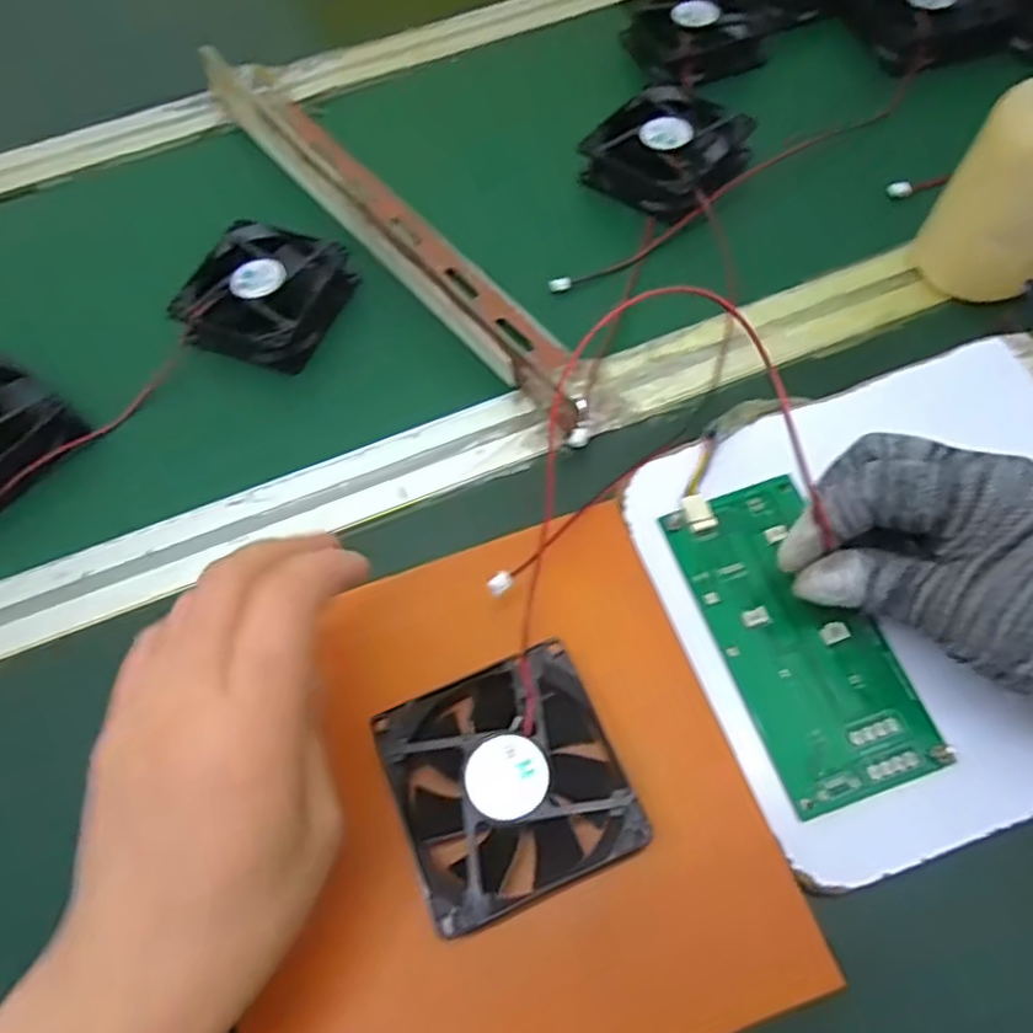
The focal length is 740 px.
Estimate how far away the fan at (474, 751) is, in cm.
27.5
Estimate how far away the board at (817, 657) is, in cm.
30.9
